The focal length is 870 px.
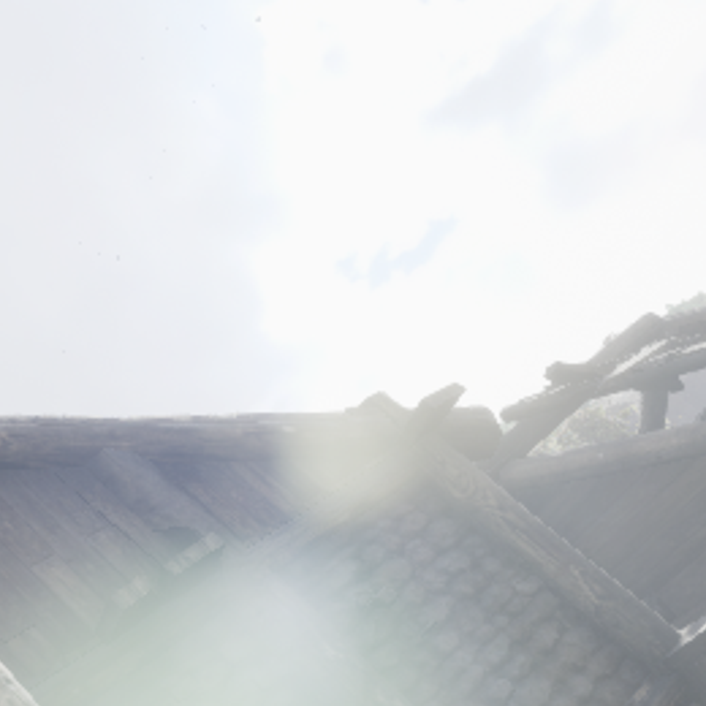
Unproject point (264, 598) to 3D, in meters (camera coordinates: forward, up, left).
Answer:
(6.07, -1.82, 0.65)

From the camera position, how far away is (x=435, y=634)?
650 centimetres

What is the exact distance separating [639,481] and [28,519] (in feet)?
23.9

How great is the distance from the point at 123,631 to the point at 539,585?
355 centimetres

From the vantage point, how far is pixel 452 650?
6.43 m

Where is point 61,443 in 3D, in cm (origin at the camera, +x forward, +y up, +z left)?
(653, -74, 224)

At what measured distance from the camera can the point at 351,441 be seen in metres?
7.66

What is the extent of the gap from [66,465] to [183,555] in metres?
1.41

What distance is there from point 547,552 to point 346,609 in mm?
1958

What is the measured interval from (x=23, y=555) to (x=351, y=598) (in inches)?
96.9

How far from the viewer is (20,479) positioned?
20.8 ft

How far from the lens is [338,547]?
687 cm

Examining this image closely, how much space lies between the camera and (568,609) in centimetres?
717

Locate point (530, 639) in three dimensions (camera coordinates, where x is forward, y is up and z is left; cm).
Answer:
(679, -236, -144)

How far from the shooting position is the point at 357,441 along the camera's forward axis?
7.68 m

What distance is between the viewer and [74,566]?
19.5ft

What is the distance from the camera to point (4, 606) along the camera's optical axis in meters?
5.50
